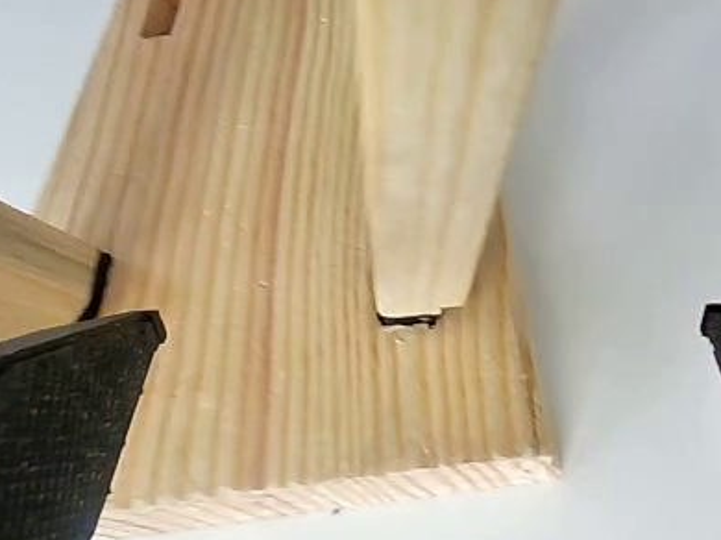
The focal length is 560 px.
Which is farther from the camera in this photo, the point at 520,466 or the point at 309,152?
the point at 309,152

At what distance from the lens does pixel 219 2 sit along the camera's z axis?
8.78 inches

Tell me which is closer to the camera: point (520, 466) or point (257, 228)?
point (520, 466)

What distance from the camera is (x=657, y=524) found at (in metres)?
0.11

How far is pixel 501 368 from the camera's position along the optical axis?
0.12m

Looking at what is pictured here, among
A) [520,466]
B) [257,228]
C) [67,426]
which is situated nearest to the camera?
[67,426]

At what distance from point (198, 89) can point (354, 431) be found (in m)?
0.13

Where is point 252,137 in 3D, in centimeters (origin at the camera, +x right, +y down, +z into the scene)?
(-3.3, -4.1, 17.9)

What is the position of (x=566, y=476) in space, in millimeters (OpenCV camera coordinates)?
(48, 48, 125)

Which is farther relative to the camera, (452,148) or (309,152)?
(309,152)

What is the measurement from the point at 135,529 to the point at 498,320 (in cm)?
10.1

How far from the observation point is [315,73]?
18.8 centimetres

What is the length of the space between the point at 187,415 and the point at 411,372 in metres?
0.05

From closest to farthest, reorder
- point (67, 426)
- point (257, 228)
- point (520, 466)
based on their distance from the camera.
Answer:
point (67, 426) < point (520, 466) < point (257, 228)

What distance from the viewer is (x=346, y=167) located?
16.3cm

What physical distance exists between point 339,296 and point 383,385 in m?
0.03

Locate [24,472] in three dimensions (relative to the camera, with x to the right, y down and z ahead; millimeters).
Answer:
(-39, 24, 69)

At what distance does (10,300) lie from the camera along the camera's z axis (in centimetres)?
13.8

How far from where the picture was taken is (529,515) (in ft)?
0.40

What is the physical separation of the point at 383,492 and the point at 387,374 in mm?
27

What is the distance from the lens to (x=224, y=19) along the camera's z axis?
216 mm

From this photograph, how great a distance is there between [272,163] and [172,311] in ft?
0.17

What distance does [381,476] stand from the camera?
0.12 meters
